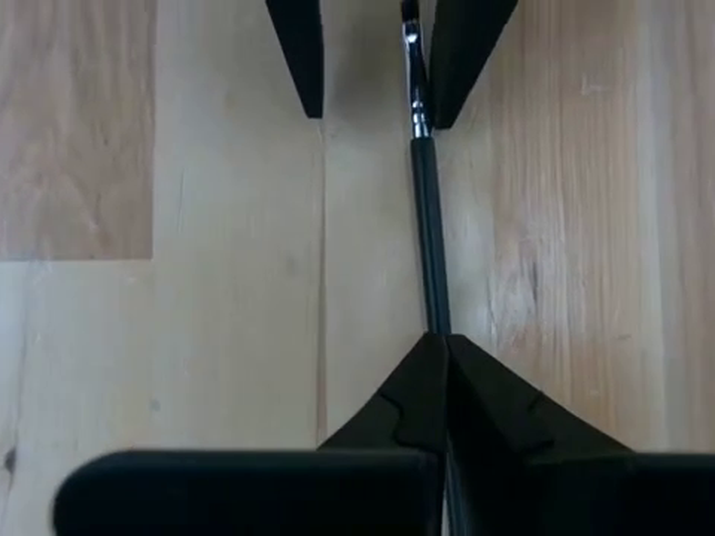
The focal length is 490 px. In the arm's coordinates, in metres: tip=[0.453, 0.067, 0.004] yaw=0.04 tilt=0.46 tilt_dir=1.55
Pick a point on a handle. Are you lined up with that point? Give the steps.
Handle: pixel (434, 304)
Where the gripper would land: (440, 348)
Gap right in the image ≈ -0.002 m
Gap up in the image ≈ 0.011 m
Image right, in the arm's axes = (cos(yaw), sin(yaw)) = (cos(0.04), sin(0.04)) = (0.999, 0.040)
Image up, in the arm's axes = (-sin(yaw), cos(yaw)) = (-0.040, 0.999)
Move = gap right * image right + gap up * image up = -0.002 * (0.999, 0.040) + 0.011 * (-0.040, 0.999) = (-0.002, 0.011) m
Target = tip + move = (0.453, 0.067) + (-0.002, 0.011) = (0.451, 0.078) m
Length of the move = sqrt((-0.002)^2 + 0.011^2) = 0.011 m
Lined up (within 0.02 m)? 0.011 < 0.02, so yes
